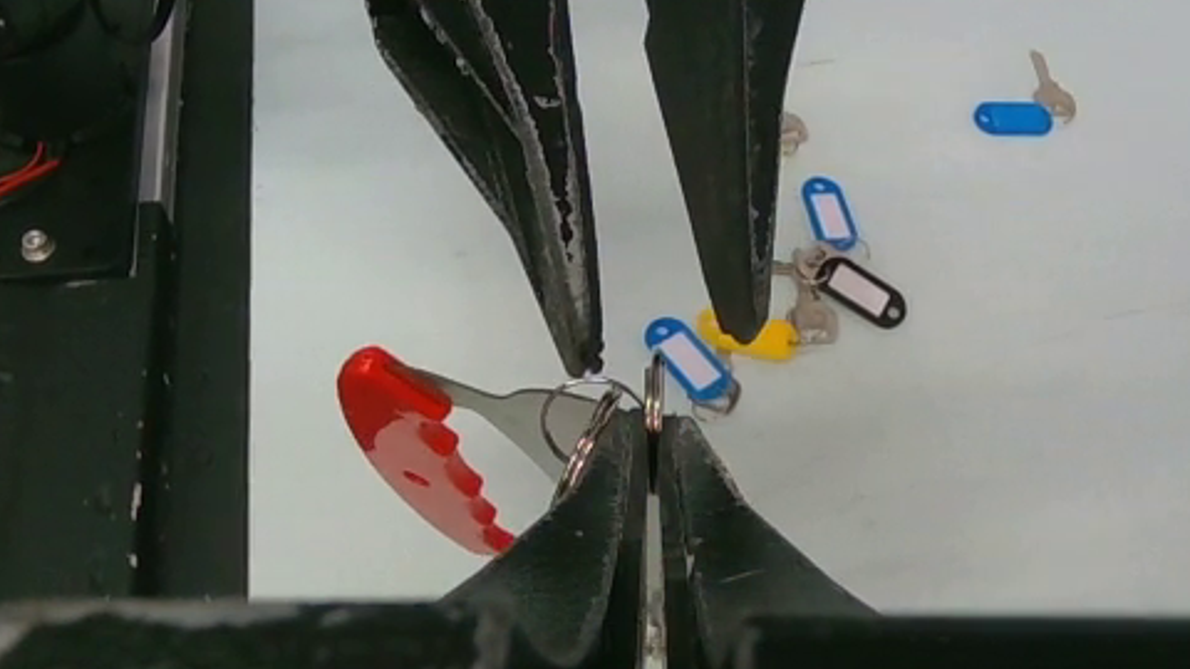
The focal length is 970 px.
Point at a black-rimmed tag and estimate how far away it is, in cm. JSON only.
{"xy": [846, 281], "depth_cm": 48.1}
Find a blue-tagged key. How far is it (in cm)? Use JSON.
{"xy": [826, 201], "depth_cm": 51.2}
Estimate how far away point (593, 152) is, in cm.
51.1
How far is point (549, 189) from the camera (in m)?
0.14
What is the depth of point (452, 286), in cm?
45.8
